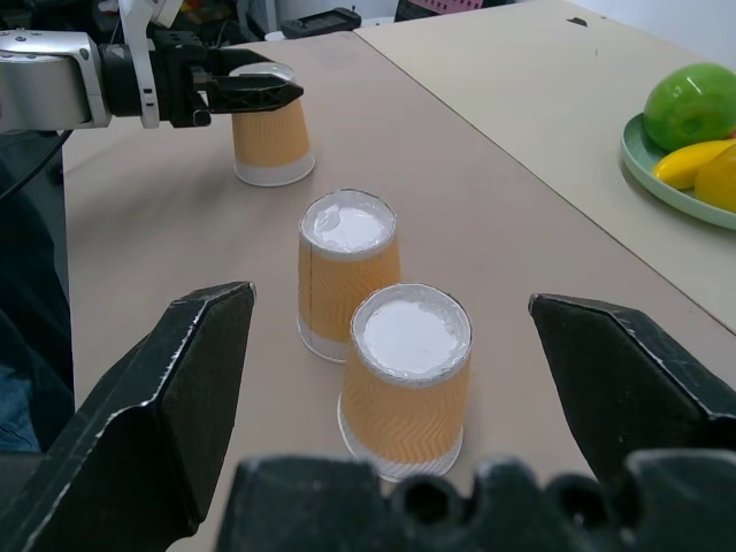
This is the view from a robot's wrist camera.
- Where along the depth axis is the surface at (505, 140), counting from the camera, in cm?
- 47.0 cm.
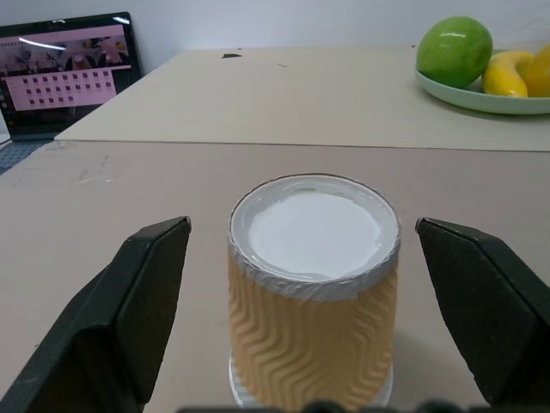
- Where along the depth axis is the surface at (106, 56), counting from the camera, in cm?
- 68.0 cm.
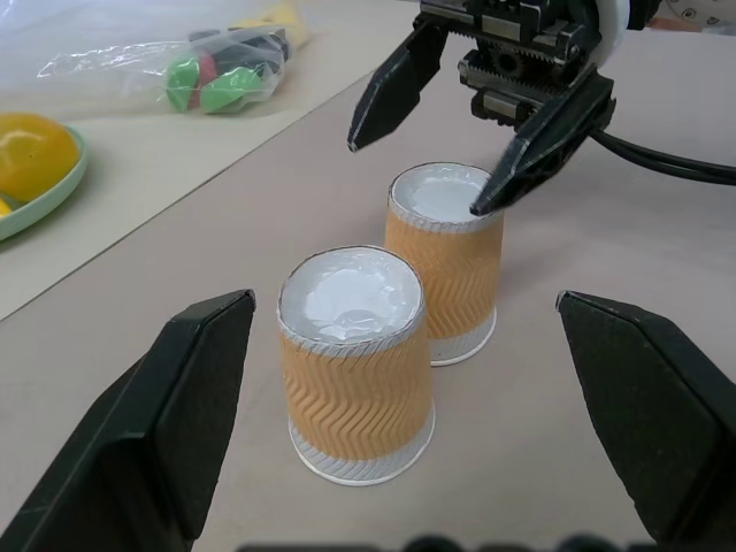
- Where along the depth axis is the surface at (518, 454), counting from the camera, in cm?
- 19.6 cm.
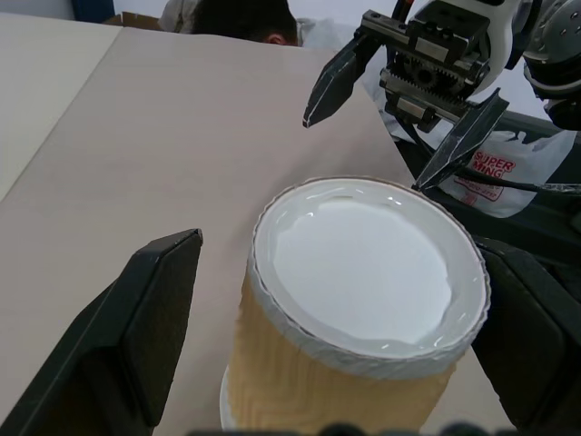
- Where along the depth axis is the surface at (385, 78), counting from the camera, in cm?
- 22.6 cm.
